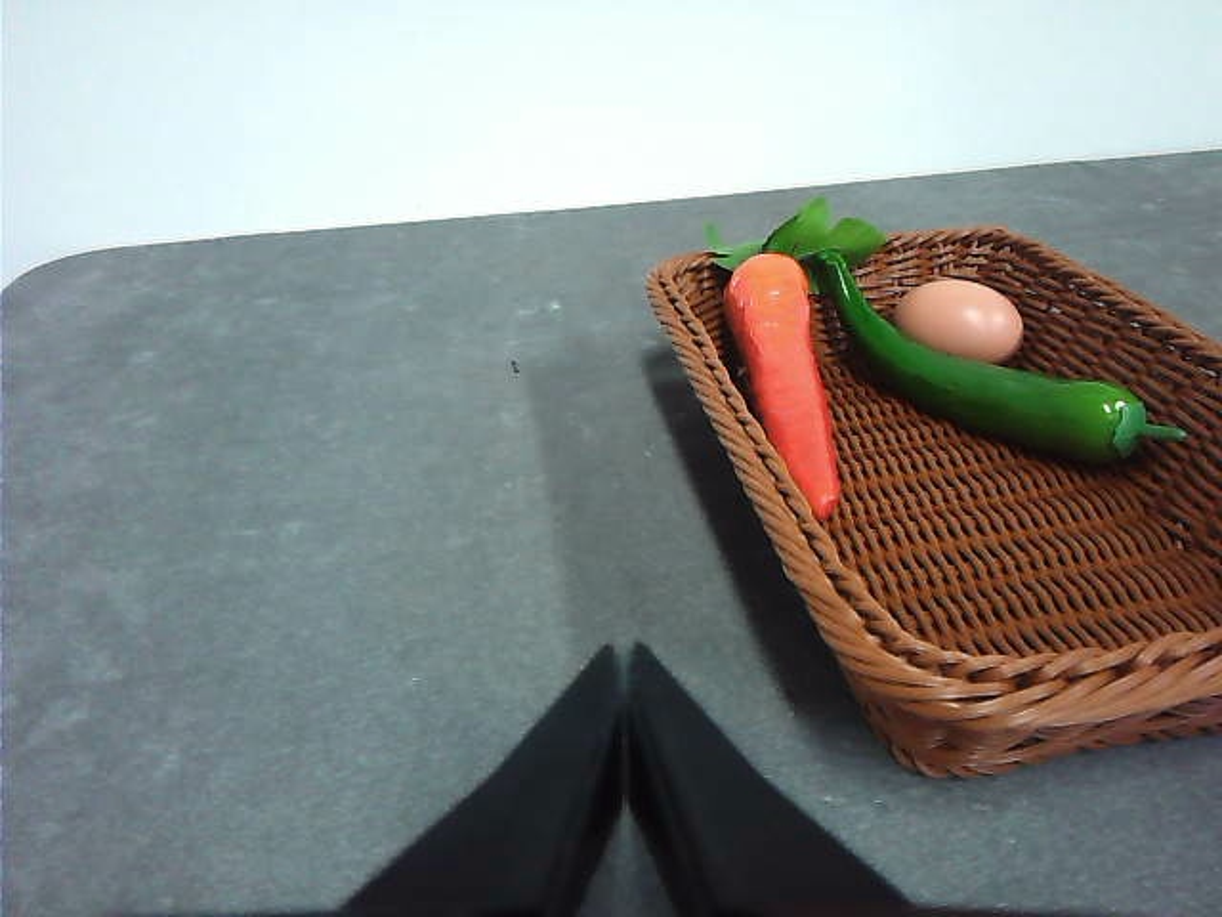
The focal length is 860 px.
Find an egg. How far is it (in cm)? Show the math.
Location: (959, 318)
Edge pixels: (900, 300), (1022, 335)
Size in pixels = √((1022 - 900)² + (335 - 300)²) = 127 px
True size ≈ 5.7 cm
Depth = focal length × true size / size in pixels = 860 × 5.7 / 127 = 38.6 cm
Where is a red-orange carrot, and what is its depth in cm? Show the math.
Location: (787, 373)
Edge pixels: (753, 394), (821, 382)
Size in pixels = √((821 - 753)² + (394 - 382)²) = 69 px
True size ≈ 2.8 cm
Depth = focal length × true size / size in pixels = 860 × 2.8 / 69 = 34.9 cm
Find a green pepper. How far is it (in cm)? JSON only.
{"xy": [974, 383], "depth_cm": 37.1}
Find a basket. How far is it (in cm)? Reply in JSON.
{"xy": [993, 554], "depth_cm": 31.5}
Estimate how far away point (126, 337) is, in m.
0.540
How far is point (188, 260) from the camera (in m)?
0.657
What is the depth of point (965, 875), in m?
0.226
